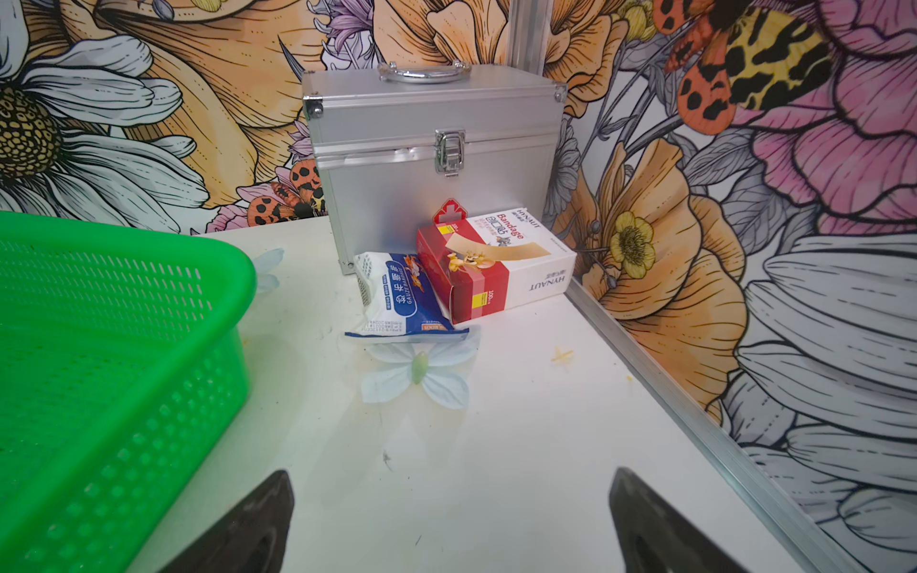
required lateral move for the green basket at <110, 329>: left
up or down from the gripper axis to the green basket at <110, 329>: down
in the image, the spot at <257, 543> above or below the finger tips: below
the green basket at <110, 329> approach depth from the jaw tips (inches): 6.7
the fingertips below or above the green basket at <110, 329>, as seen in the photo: below
